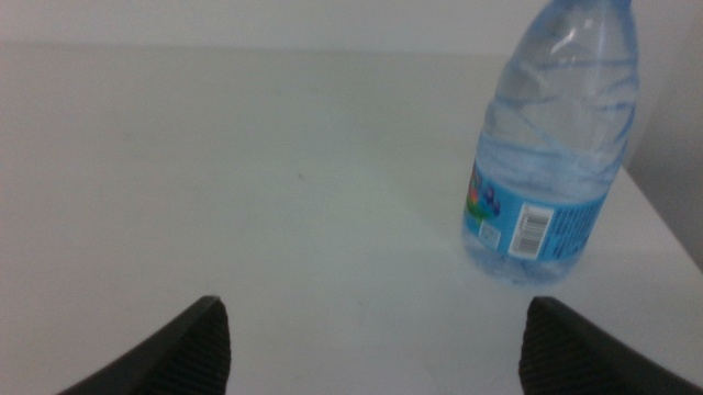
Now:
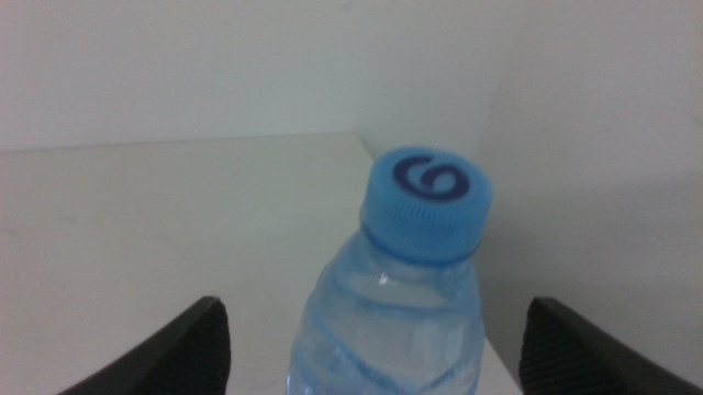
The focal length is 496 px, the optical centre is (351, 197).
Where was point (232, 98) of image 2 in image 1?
[448, 21]
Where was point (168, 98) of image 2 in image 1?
[398, 19]
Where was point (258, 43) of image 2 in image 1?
out of view
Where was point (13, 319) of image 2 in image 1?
[291, 140]
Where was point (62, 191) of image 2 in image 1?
[318, 79]
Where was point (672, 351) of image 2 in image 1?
out of view
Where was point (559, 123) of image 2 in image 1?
out of view
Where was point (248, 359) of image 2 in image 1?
[450, 182]
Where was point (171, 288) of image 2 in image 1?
[394, 138]
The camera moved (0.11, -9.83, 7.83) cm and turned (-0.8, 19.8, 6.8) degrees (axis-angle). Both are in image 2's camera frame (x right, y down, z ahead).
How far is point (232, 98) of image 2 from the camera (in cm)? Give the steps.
Same point in image 1: (448, 21)
Lens distortion: small
Corrected for the turn = (448, 21) rotated by (0.8, -19.8, -6.8) degrees = (253, 13)
Disparity in y = 13 - 98 = -85 px
Pixels from centre = 13 - 197 = -184 px
Depth = (focal length * move down - pixels from centre * move ahead) / disparity = (496 * (-9.83) - (-184) * 7.83) / (-85) = (-4875.68 - (-1440.72)) / (-85) = -3434.96 / (-85) = 40.4 cm
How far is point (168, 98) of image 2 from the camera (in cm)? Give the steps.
Same point in image 1: (398, 19)
Lens distortion: small
Corrected for the turn = (398, 19) rotated by (0.8, -19.8, -6.8) degrees = (201, 11)
Disparity in y = 11 - 98 = -87 px
Pixels from centre = 11 - 197 = -186 px
Depth = (focal length * move down - pixels from centre * move ahead) / disparity = (496 * (-9.83) - (-186) * 7.83) / (-87) = (-4875.68 - (-1456.38)) / (-87) = -3419.3 / (-87) = 39.3 cm
